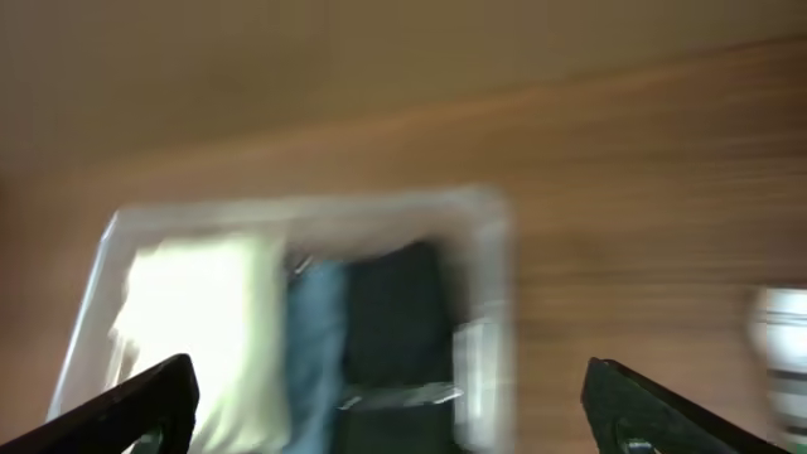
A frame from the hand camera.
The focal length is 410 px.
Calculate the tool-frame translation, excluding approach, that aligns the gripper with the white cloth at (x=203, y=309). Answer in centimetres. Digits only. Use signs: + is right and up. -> (-17.4, -14.4)
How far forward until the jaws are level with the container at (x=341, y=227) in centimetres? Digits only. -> 31.3
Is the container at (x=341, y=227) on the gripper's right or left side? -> left
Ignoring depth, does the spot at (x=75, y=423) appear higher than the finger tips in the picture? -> no
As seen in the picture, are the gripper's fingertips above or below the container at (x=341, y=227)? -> below
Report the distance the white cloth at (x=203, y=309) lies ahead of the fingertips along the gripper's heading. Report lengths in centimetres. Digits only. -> 22.1
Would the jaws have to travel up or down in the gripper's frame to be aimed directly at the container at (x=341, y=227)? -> down
